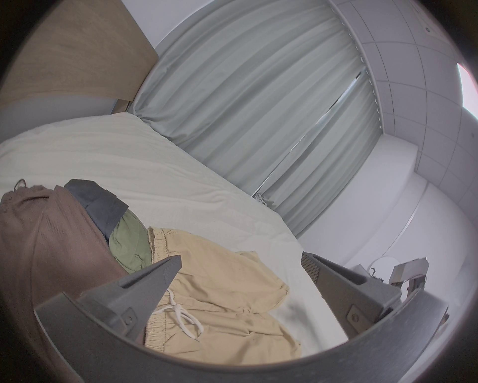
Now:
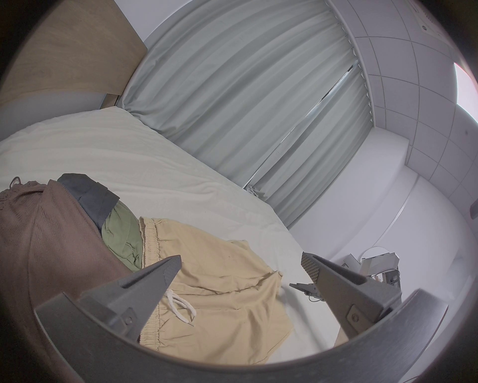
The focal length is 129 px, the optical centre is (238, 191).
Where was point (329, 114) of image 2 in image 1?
[339, 122]
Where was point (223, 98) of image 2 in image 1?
[233, 107]
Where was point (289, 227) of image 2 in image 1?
[298, 237]
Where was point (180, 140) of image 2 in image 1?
[190, 147]
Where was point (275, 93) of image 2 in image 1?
[285, 101]
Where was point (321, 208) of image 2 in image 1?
[331, 218]
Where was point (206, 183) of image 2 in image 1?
[215, 192]
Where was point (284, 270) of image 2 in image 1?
[293, 282]
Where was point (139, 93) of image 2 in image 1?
[150, 100]
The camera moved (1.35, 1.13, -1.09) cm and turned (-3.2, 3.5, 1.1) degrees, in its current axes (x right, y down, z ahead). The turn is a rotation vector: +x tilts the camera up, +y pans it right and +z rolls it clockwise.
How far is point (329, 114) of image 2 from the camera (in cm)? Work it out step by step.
In image 1: (339, 122)
Lens distortion: too large to triangulate
Estimated depth ≈ 120.3 cm
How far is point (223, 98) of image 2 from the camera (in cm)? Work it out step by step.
In image 1: (233, 107)
Lens distortion: too large to triangulate
Estimated depth ≈ 91.8 cm
